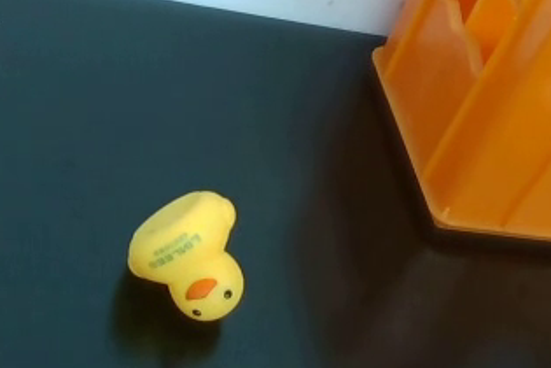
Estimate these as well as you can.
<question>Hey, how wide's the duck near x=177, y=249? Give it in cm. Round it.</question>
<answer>5 cm</answer>
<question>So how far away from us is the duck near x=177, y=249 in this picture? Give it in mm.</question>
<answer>422 mm</answer>
